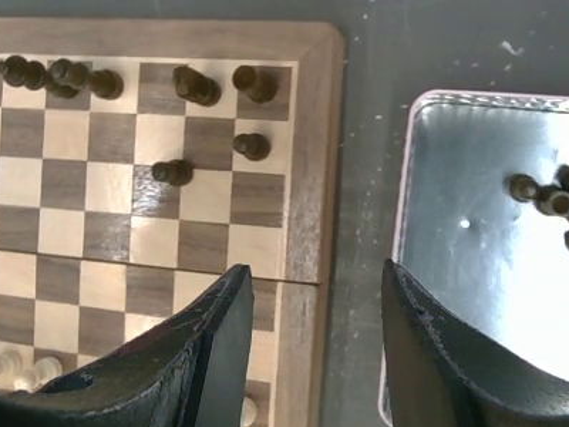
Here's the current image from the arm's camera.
(1) On the screen, to get to the board at (39, 246), which vertical direction does the dark pawn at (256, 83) need to take?
Solution: down
(2) is the board at (39, 246) on the right or left of the robot hand in this shot?
Solution: left
(3) would sliding the gripper to the right take it further from the dark pawn? Return a boolean.
Solution: True
